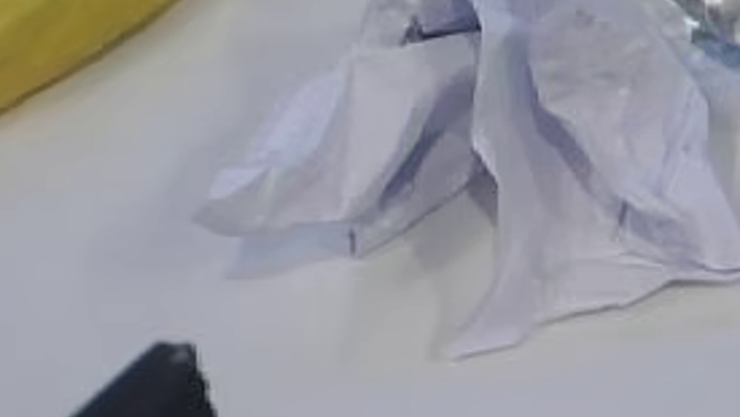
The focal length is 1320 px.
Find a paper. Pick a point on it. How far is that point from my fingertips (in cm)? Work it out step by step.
Where the fingertips would meet: at (525, 377), depth: about 12.1 cm
Paper: at (499, 63), depth: about 37.0 cm
Forward = object depth - fingertip depth = 37.0 - 12.1 = 24.9 cm
Right of the fingertips: about -1.0 cm
Down from the fingertips: about -3.6 cm
Straight-line distance = sqrt(forward^2 + right^2 + down^2) = sqrt(24.9^2 + (-1.0)^2 + (-3.6)^2) = 25.2 cm
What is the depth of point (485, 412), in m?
0.37
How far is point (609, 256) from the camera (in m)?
0.39
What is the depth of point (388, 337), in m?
0.39
